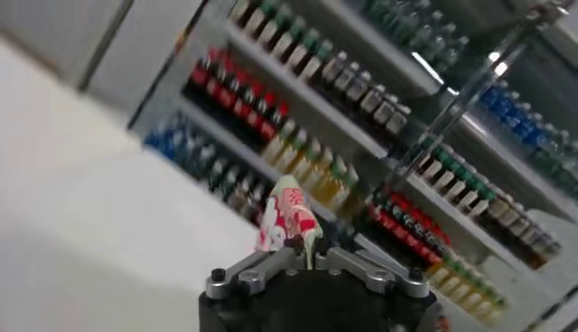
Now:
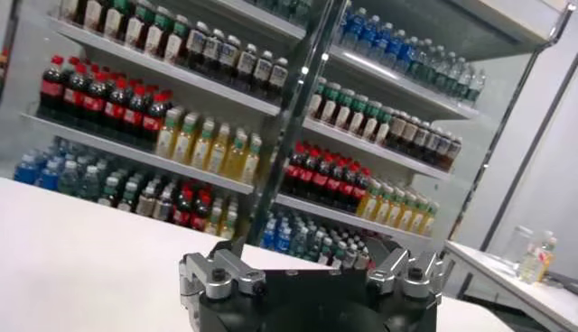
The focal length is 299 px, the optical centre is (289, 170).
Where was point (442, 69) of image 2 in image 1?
[570, 166]
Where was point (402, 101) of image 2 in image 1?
[506, 180]
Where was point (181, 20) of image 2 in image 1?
[327, 46]
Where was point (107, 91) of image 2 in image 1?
[241, 91]
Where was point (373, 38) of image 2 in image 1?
[504, 113]
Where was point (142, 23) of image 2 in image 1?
[292, 40]
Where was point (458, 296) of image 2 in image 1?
out of view
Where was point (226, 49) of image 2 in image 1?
[357, 84]
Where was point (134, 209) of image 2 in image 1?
[225, 199]
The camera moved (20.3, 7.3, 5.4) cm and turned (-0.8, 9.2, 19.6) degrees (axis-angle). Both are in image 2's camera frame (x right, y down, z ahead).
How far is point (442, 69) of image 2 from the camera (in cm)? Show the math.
Match in image 1: (570, 166)
Lens distortion: small
Corrected for the turn = (570, 166) rotated by (0.8, -9.2, -19.6) degrees = (477, 87)
Shift in x = 477 − 442 = 35 px
Pixels from centre = 477 − 289 = 188 px
Depth = (focal length × move right − pixels from centre × move ahead) ÷ shift = (299 × 20.3 − 188 × 5.4) ÷ 35 = (6069.7 − 1015.2) ÷ 35 = 5054.5 ÷ 35 = 144.4 cm
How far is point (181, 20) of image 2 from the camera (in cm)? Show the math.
Match in image 1: (327, 46)
Lens distortion: small
Corrected for the turn = (327, 46) rotated by (0.8, -9.2, -19.6) degrees = (235, 43)
Shift in x = 235 − 181 = 54 px
Pixels from centre = 235 − 289 = -54 px
Depth = (focal length × move right − pixels from centre × move ahead) ÷ shift = (299 × 20.3 − (-54) × 5.4) ÷ 54 = (6069.7 − (-291.6)) ÷ 54 = 6361.3 ÷ 54 = 117.8 cm
